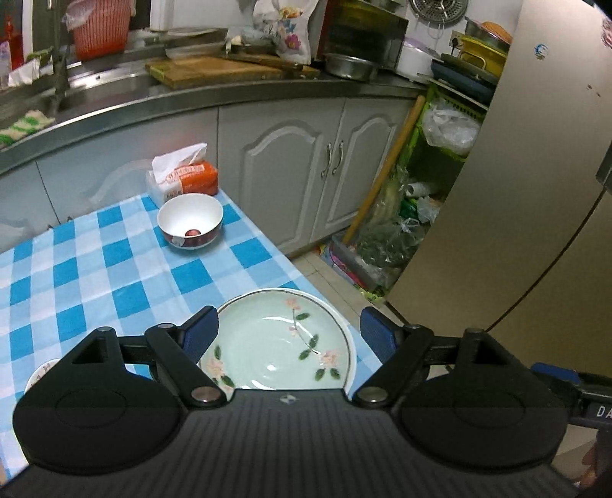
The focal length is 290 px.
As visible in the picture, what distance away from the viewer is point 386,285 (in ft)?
3.588

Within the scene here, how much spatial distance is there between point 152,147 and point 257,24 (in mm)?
659

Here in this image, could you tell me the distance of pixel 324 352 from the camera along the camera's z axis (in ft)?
1.074

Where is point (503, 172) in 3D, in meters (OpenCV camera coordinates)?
(0.552, -0.178, 0.573)

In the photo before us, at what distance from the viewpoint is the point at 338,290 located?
1.177 metres

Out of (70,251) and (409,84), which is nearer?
(70,251)

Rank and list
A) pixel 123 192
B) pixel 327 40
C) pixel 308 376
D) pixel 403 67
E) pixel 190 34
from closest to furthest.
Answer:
pixel 308 376 → pixel 123 192 → pixel 190 34 → pixel 327 40 → pixel 403 67

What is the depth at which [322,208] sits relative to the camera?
1.080 metres

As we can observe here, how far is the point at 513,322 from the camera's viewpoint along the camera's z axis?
65.4 cm

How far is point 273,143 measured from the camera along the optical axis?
0.717 m

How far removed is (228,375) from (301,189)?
2.333 ft

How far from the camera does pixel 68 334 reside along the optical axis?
30.9cm

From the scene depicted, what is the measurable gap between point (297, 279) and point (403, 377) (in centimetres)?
39.4

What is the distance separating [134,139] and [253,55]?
0.497 meters

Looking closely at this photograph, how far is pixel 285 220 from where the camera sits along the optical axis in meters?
0.988

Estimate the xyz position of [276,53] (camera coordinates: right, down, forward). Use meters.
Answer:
(-0.052, -0.658, 0.842)

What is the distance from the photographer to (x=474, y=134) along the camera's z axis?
78.4 centimetres

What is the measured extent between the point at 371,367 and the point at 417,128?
963 millimetres

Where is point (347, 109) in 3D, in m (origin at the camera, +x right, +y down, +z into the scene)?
(0.171, -0.399, 0.791)

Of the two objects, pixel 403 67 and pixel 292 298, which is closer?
pixel 292 298

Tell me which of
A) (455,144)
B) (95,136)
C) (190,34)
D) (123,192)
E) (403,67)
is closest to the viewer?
(95,136)

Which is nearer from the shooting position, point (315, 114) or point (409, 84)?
point (315, 114)

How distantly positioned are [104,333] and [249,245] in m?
0.416
